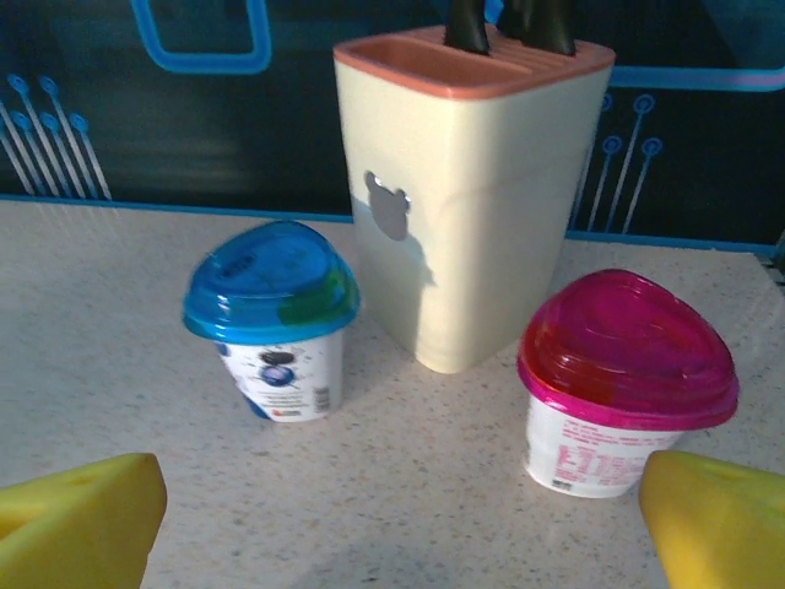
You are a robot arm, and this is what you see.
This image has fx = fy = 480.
Prompt: Operator question: how far should I jog the arm left/right and up/down to center on the cream knife block? (in centimetres)
Response: right 3.9 centimeters and up 1.5 centimeters

Prompt: The gripper tips — how far from the pink-lidded cup near (626,382)? (in centimetres)
Response: ~15.2 centimeters

Prompt: Does the blue-lidded cup near (272,319) lie closer than 8.4 centimeters to the tips of the claw?
Response: no

Prompt: Does the TCP fall short of the cream knife block after 13 centimeters along its heading?
Response: yes

